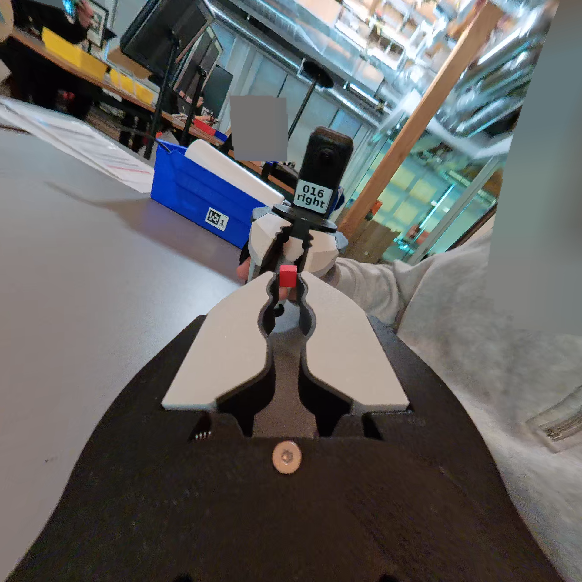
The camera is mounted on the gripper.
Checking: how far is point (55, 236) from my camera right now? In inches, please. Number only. 9.9
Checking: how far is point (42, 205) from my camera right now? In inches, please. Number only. 11.1
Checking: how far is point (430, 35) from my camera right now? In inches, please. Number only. 94.5
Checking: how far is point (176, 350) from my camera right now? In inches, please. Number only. 3.1
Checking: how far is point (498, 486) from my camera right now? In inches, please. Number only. 1.9
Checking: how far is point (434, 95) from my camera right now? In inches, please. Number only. 92.5
